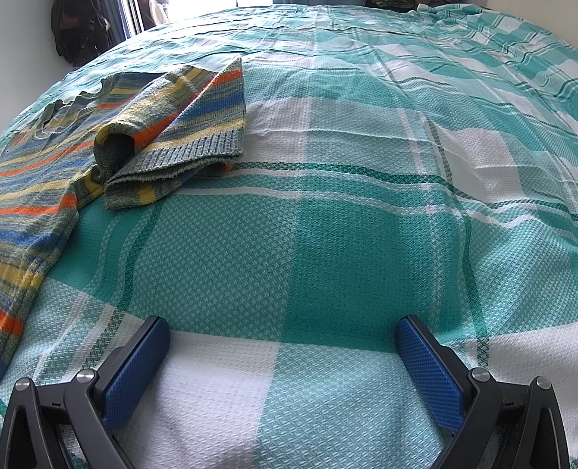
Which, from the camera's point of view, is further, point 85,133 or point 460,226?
point 85,133

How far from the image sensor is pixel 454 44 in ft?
1.346

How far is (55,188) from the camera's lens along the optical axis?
0.419 feet

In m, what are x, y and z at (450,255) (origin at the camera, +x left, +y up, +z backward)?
(-0.071, -0.009, -0.101)

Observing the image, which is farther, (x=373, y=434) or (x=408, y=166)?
(x=408, y=166)

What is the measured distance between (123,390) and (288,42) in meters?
0.456

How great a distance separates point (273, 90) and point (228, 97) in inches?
1.74

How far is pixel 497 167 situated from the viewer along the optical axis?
0.427 feet

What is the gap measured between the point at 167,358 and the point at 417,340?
0.090 m

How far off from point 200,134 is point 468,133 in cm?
18.4

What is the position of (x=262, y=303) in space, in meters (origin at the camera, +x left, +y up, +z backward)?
(0.010, -0.025, -0.096)

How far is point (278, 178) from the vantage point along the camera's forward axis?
125mm

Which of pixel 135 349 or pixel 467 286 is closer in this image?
pixel 135 349

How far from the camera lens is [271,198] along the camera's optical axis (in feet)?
0.386

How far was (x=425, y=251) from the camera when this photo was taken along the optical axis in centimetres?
10.4

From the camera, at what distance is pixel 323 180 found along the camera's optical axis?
0.123 m

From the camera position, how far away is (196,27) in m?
0.605
